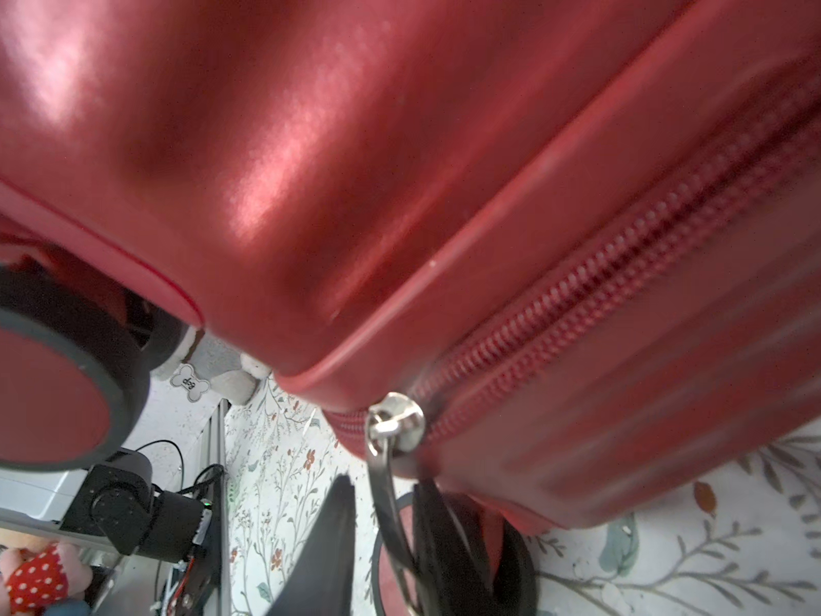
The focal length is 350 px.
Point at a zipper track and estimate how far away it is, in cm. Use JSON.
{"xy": [758, 159], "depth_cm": 4.9}
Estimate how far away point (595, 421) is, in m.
0.08
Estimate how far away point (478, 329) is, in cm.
6.7
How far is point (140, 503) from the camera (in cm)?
36.7
